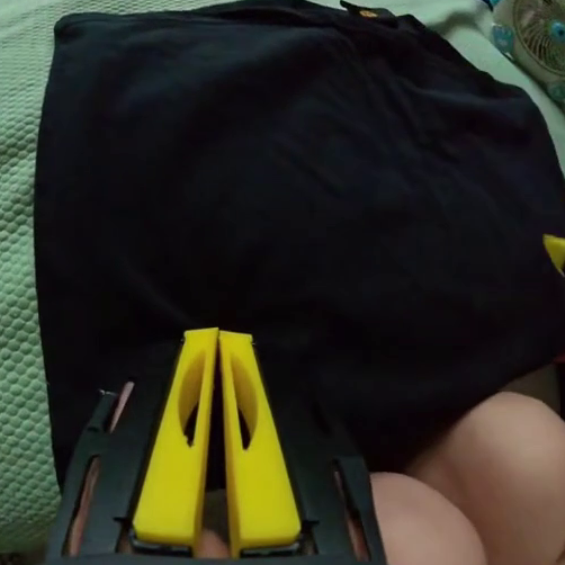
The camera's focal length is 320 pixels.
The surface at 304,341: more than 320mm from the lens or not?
No.
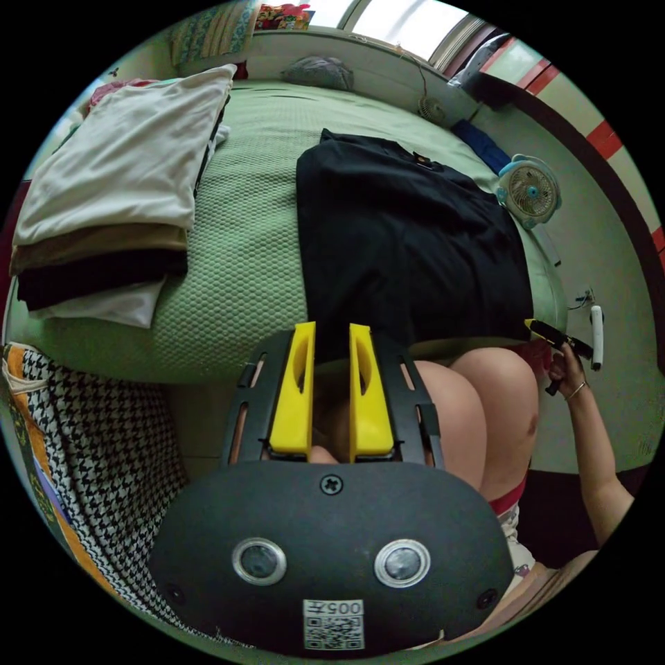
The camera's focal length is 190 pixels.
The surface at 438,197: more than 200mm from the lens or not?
Yes.
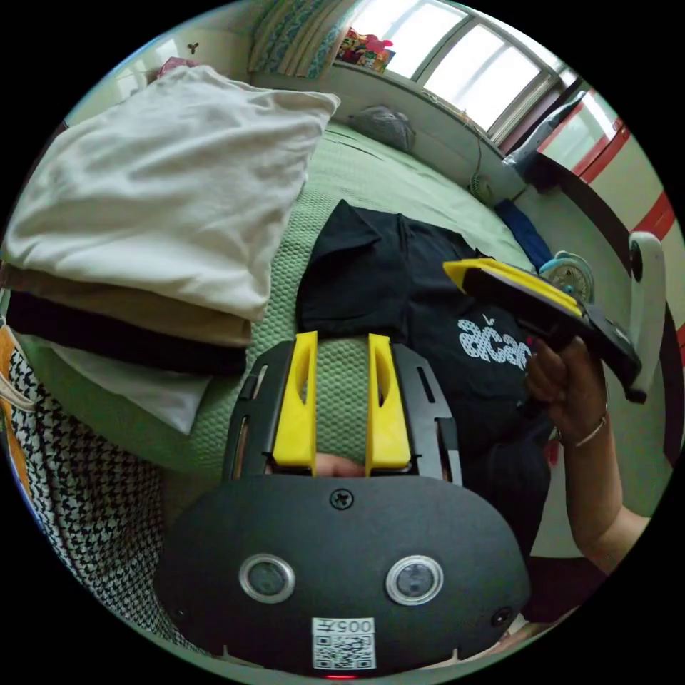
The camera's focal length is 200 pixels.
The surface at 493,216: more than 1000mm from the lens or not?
Yes.
